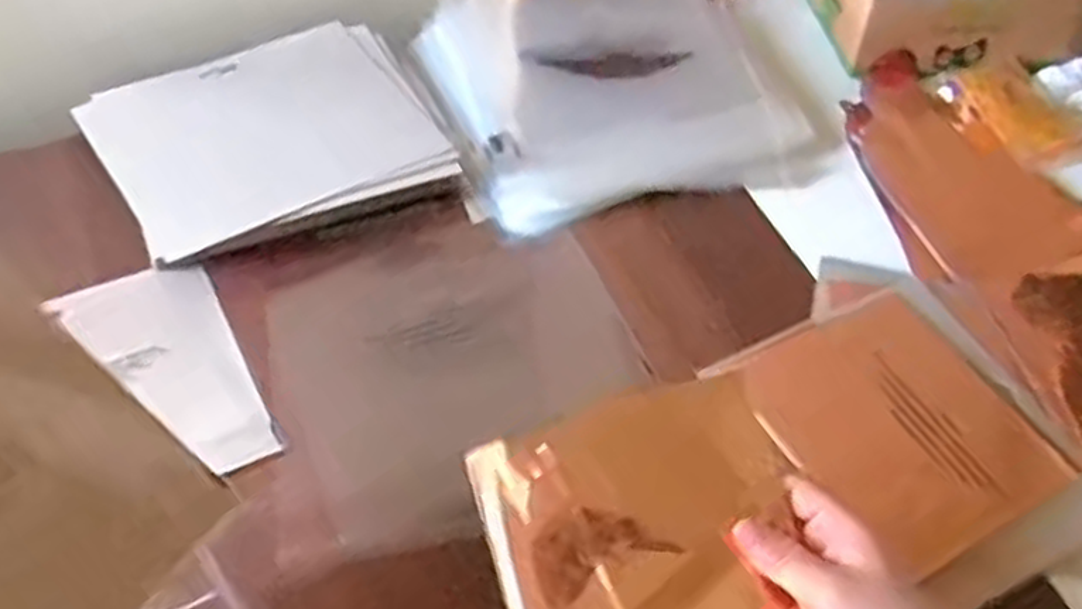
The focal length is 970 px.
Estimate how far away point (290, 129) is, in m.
0.623
